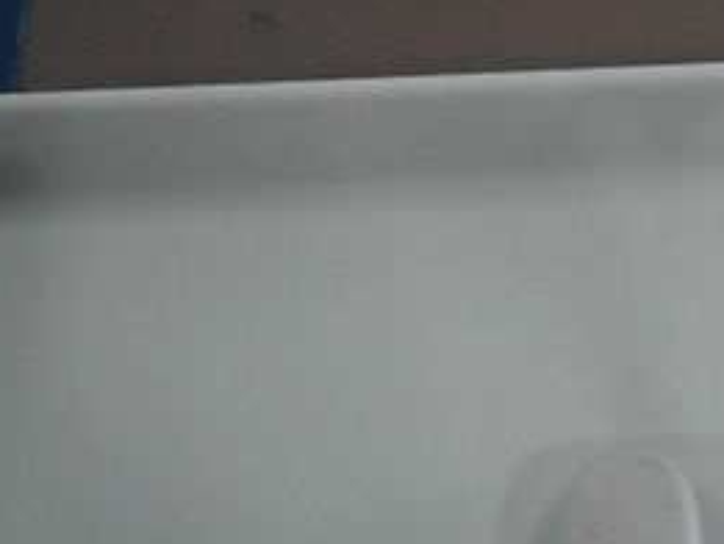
Question: What is the depth value of the spot at [550, 59]? (Unit: metres) Roughly is fine. Answer in JSON.
Answer: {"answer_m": 0.19}

Question: distance from the spot at [362, 534] to the spot at [29, 9]? (Unit: metres) Roughly is fine. Answer in JSON.
Answer: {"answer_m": 0.09}

Question: Tell me the distance between the spot at [567, 101] and the spot at [558, 162]. (Unit: metres) Roughly is fine. Answer in JSON.
Answer: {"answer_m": 0.01}

Question: Please compute the straight-line distance between the spot at [550, 59] and the spot at [700, 267]. (Unit: metres) Roughly is fine. Answer in JSON.
Answer: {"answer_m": 0.04}

